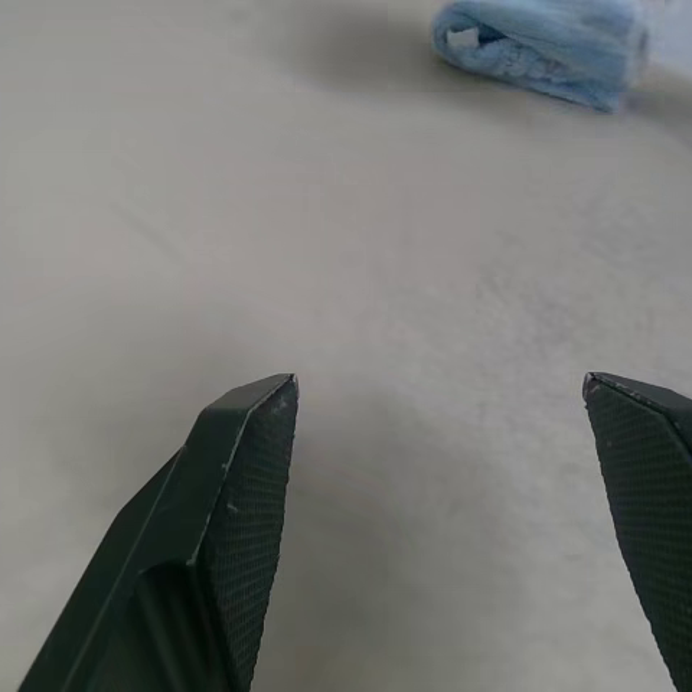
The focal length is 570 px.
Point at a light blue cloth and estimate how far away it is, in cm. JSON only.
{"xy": [578, 51], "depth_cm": 36.9}
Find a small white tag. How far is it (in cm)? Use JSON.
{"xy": [460, 39], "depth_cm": 37.3}
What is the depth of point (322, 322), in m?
0.203
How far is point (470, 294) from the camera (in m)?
0.227
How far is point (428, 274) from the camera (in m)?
0.231
